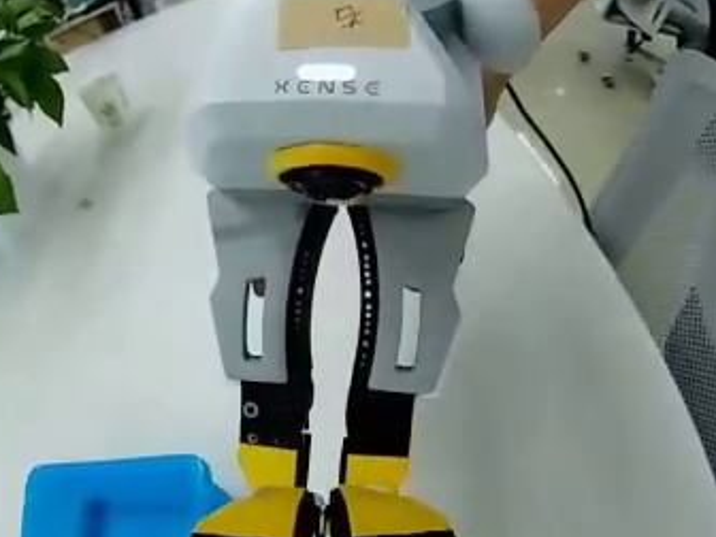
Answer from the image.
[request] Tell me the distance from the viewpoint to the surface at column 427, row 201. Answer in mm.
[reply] 137
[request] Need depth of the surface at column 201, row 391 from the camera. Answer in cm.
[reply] 27.6
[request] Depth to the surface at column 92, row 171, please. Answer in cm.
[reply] 51.6
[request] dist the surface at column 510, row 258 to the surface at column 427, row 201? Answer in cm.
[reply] 19.7
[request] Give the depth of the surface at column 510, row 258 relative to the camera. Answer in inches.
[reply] 12.3
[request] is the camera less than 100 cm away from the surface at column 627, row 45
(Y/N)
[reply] N
